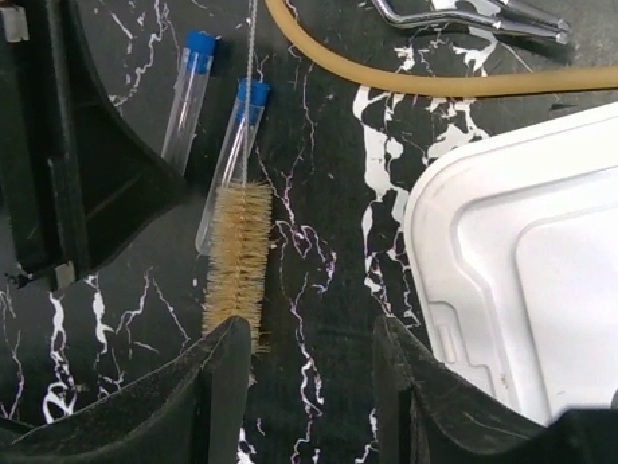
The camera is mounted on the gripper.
Input: How far does the camera sit from the spot at pixel [305, 382], in mm? Just the number.
Output: 276
Input: At what distance from the camera does the spot at pixel [284, 194] appear, in mm? Just the number.
Output: 268
Input: Quick one: depth of the spot at pixel [53, 350], in mm? Just the number.
Output: 353
Input: Camera-to-spot at pixel [554, 248] range, in mm? Just the number.
Output: 202
Input: Which is the closer of the two, the spot at pixel [501, 311] or the spot at pixel [24, 375]?
Output: spot at pixel [501, 311]
Input: What depth does the camera see the spot at pixel [278, 175] at, in mm? Just the number.
Output: 268
Input: What's the spatial distance between the spot at pixel [278, 175] and the spot at pixel [501, 311], in mm? Just the number.
Output: 116
